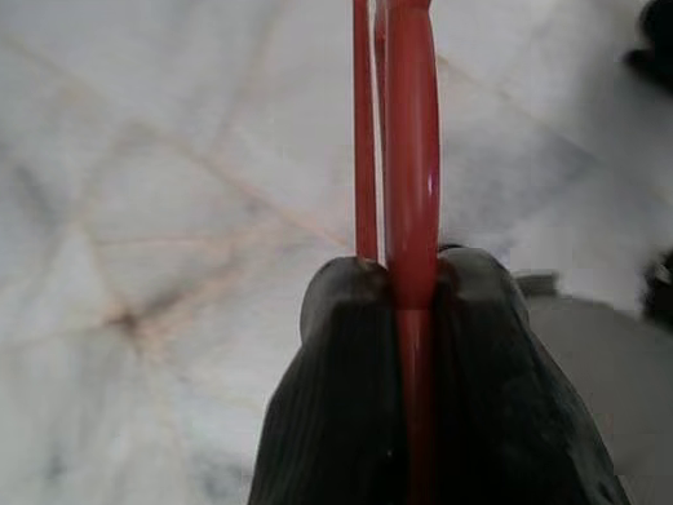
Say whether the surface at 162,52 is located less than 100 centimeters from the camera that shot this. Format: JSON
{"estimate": true}
